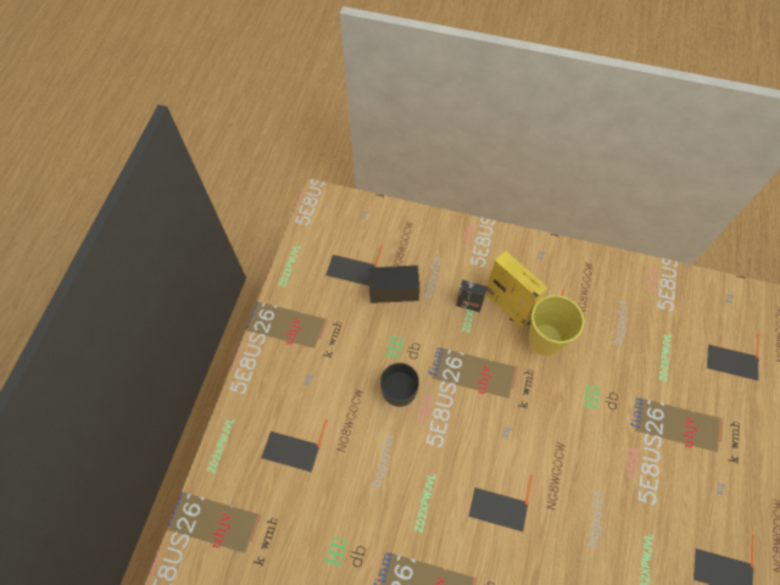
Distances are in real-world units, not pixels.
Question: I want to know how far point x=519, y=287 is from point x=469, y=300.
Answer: 109 mm

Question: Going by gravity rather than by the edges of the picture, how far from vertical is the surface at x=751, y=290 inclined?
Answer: 90 degrees

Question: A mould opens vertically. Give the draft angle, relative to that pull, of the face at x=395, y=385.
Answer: 90 degrees

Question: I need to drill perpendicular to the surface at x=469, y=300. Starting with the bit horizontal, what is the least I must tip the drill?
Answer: 0 degrees

